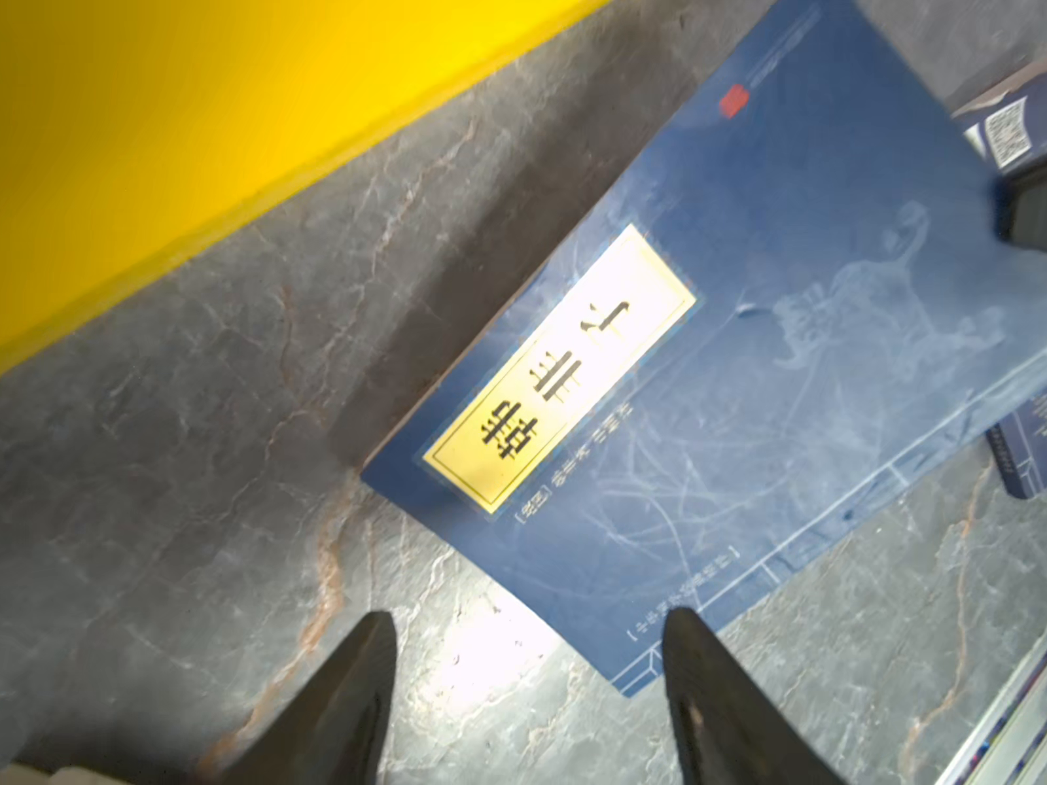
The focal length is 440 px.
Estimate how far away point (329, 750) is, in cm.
6.5
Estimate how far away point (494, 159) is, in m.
0.163
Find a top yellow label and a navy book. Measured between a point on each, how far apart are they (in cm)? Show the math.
Top yellow label: pixel (630, 298), depth ~ 13.2 cm
Navy book: pixel (783, 320), depth ~ 13.2 cm
Offset across the image ~ 4.6 cm
Depth offset = 13.2 - 13.2 = 0.0 cm
Total distance = sqrt(offset across the image**2 + depth offset**2) = sqrt(4.6**2 + 0.0**2) = 4.6 cm
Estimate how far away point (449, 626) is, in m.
0.158
